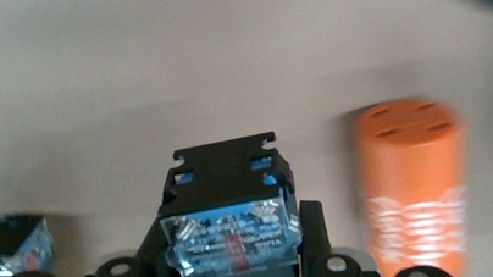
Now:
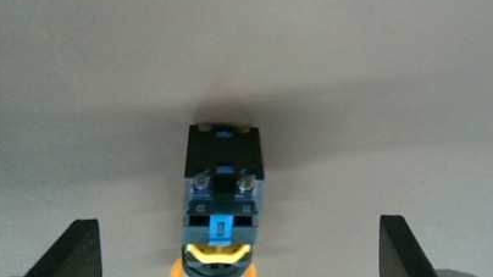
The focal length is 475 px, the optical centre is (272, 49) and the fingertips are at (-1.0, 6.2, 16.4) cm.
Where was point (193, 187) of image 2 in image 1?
out of view
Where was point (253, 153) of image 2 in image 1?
[19, 237]
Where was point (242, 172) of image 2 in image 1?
[1, 254]
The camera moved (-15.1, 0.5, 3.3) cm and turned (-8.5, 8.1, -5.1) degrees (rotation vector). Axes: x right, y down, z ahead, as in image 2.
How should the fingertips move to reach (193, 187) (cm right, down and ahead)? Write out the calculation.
In image 1: out of view, so can't triangulate
Depth by eye ≈ 17.1 cm
Right of the camera = (x - centre x) × depth / focal length = (193 - 272) × 17.1 / 475 = -2.8 cm
Down from the camera = (y - centre y) × depth / focal length = (187 - 49) × 17.1 / 475 = 5.0 cm
Offset = (right, down, depth) - fingertips = (-2.8, 5.0, 17.1) - (-1.0, 6.2, 16.4) = (-1.8, -1.2, 0.7) cm
Would the fingertips close on that exact spot? maybe
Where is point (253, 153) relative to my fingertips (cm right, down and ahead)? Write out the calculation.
In image 1: (19, 237)
Lens distortion: small
With the camera's turn undone = (19, 237) rotated by (8.5, -8.1, 5.1) degrees = (-75, 146)
Shift in x = -75 - 253 = -328 px
Pixels from centre = -75 - 272 = -347 px
Depth = (focal length × move right - pixels from centre × move ahead) / shift = (475 × (-15.1) - (-347) × 3.3) / (-328) = (-7172.5 - (-1145.1)) / (-328) = -6027.4 / (-328) = 18.4 cm
Right of the camera = (x - centre x) × depth / focal length = (253 - 272) × 18.4 / 475 = -0.7 cm
Down from the camera = (y - centre y) × depth / focal length = (153 - 49) × 18.4 / 475 = 4.0 cm
Offset = (right, down, depth) - fingertips = (-0.7, 4.0, 18.4) - (-1.0, 6.2, 16.4) = (0.3, -2.2, 2.0) cm
Would the fingertips close on that exact spot? no
